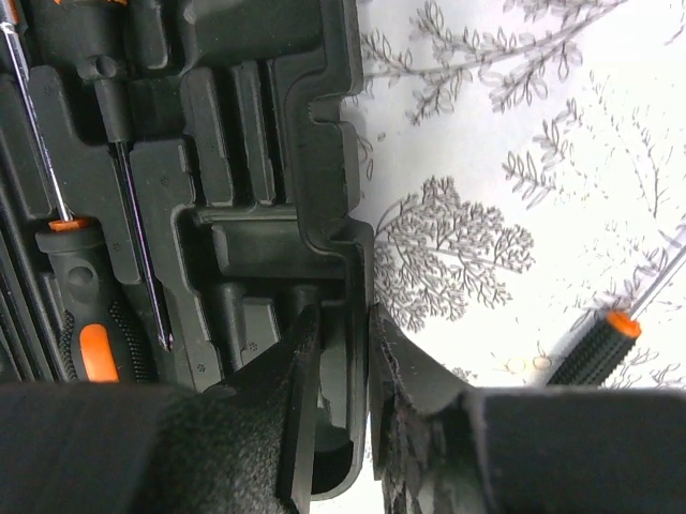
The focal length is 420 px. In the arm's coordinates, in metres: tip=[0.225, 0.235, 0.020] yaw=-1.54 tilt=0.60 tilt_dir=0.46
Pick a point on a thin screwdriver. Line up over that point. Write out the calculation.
Thin screwdriver: at (611, 337)
Going straight down, the gripper lands at: (344, 314)
Offset right in the image: about 0.087 m
Offset up in the image: about -0.001 m
Image right, in the arm's axes = (cos(yaw), sin(yaw)) = (cos(-1.54), sin(-1.54)) = (0.031, -1.000)
Image up, in the arm's axes = (-sin(yaw), cos(yaw)) = (1.000, 0.031)
Move = offset right * image right + offset up * image up = 0.087 * (0.031, -1.000) + (-0.001) * (1.000, 0.031) = (0.002, -0.087) m
Target = tip + move = (0.225, 0.235) + (0.002, -0.087) = (0.227, 0.148) m
Length of the move = sqrt(0.002^2 + (-0.087)^2) = 0.087 m
Lined up to begin with (within 0.02 m)? 0.087 >= 0.02, so no
